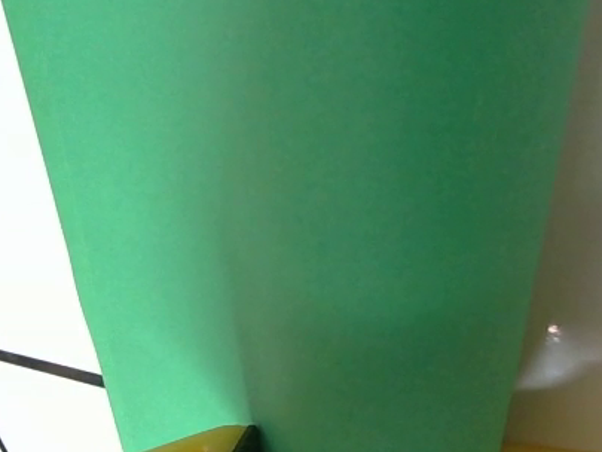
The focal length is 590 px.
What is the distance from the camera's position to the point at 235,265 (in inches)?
3.02

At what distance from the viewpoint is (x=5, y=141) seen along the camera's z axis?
9.8cm

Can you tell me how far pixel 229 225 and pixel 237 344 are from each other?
19mm

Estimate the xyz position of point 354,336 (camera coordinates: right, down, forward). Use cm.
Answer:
(0.6, 1.3, 6.7)

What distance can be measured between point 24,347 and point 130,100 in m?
0.078

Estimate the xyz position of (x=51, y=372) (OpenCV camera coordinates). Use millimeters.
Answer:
(-53, 31, 130)

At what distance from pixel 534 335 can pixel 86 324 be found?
81 millimetres

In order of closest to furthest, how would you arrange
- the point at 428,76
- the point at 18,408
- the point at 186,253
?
the point at 428,76
the point at 186,253
the point at 18,408

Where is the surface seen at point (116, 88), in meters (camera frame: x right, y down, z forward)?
(-0.023, -0.017, 0.077)

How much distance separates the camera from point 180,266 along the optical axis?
85 mm

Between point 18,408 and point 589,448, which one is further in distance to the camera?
point 18,408

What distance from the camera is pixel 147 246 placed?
3.46 inches

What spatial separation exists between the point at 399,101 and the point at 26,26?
0.184ft

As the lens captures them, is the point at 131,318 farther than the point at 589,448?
Yes

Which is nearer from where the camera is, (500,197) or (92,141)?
(500,197)

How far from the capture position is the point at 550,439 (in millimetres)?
68

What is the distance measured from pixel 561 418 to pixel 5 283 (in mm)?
105

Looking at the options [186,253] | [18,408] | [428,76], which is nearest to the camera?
[428,76]

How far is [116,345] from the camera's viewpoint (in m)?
0.108

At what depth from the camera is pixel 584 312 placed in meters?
0.058

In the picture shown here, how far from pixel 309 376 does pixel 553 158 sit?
0.130 ft

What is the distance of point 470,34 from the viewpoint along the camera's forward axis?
0.049 m

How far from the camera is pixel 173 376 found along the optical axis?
0.100 meters
